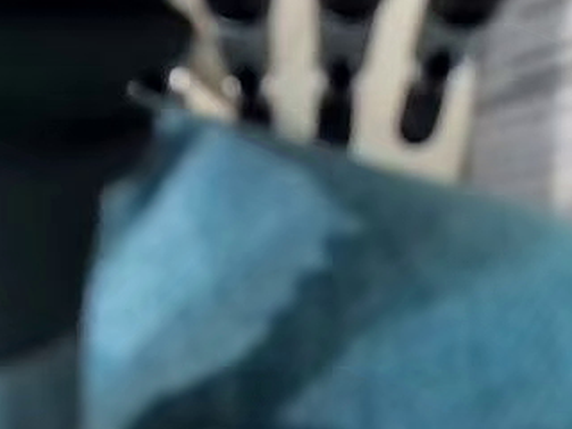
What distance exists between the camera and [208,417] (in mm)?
83

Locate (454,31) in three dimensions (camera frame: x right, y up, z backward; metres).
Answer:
(0.035, 0.038, -0.120)

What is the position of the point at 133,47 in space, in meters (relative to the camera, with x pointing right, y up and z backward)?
(-0.015, 0.016, -0.058)

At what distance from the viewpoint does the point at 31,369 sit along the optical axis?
7.2 cm

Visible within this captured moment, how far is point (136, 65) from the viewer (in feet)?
0.20

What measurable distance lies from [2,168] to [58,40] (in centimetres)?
1.4

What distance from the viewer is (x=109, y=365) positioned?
0.09m

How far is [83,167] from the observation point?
61mm

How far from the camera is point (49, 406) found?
7.5 cm

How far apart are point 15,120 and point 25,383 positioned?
0.04m

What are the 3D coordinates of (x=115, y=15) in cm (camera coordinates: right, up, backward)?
(-1.6, 1.9, -5.5)

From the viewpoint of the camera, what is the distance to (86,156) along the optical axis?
0.06 m

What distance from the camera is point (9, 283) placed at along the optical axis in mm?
65

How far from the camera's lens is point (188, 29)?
64 mm
